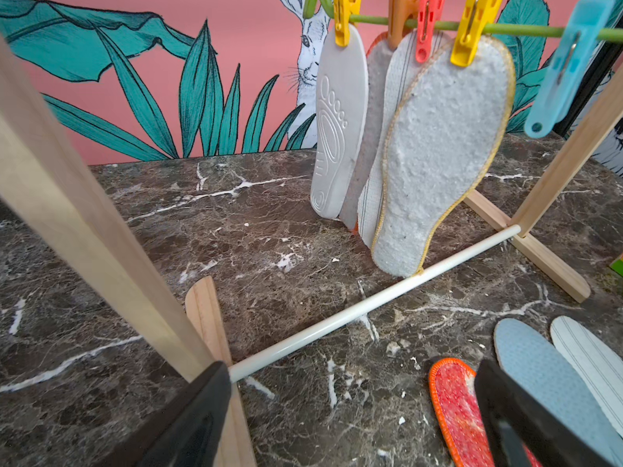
The fuzzy cream insole at pixel x=446, y=128 is approximately 7.9 centimeters in width.
The distance between the lens and the fuzzy cream insole at pixel x=446, y=128 is 18.6 centimeters.
The length of the fuzzy cream insole at pixel x=446, y=128 is about 22.8 centimeters.
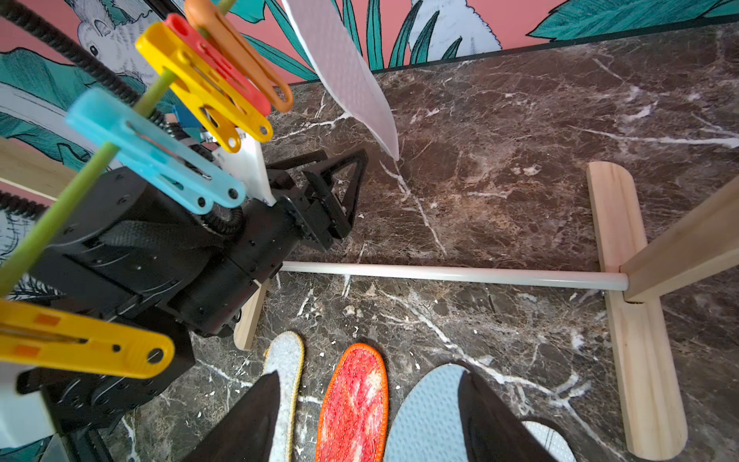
The yellow clothes peg at pixel x=219, y=106 is approximately 2.2 centimeters in width.
The distance between the lens and the yellow clothes peg at pixel x=219, y=106 is 12.1 centimeters.
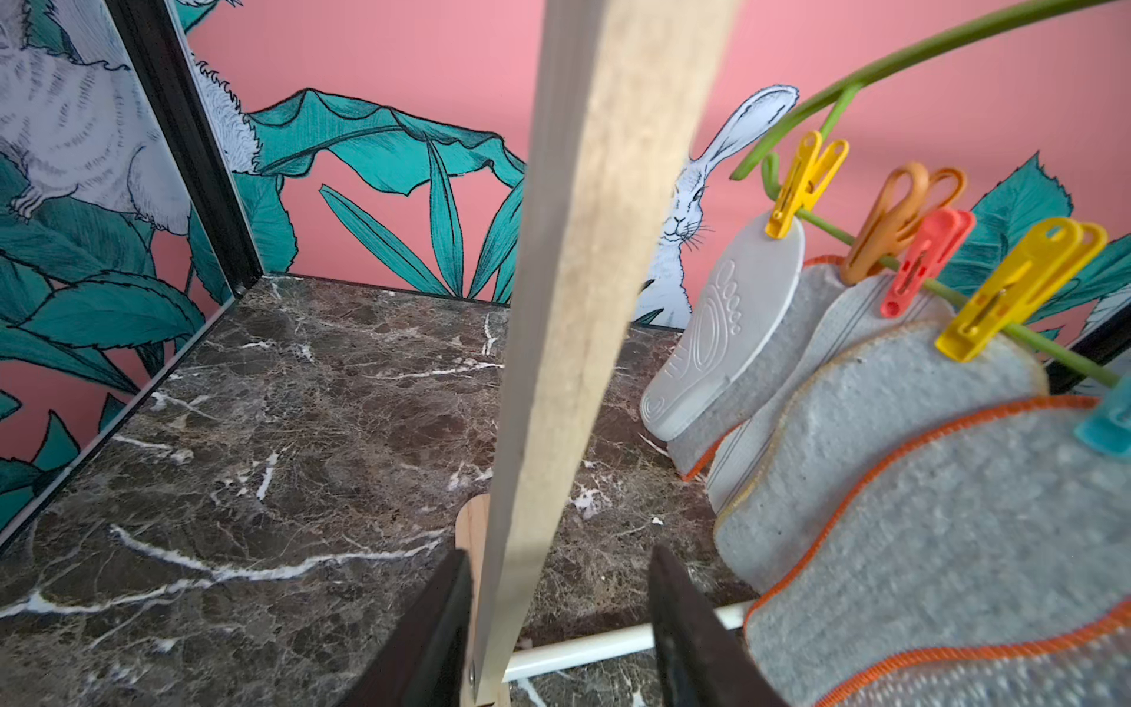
The distance between the lens and the smooth pale insole at pixel x=748, y=290 is 23.7 centimeters.
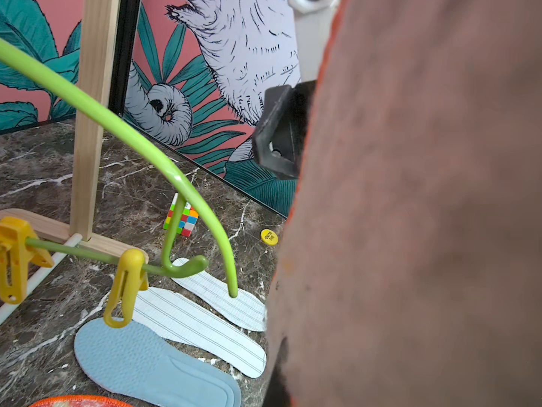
The distance between the lens and the white striped fabric insole at pixel x=172, y=315 is 42.3 centimeters.
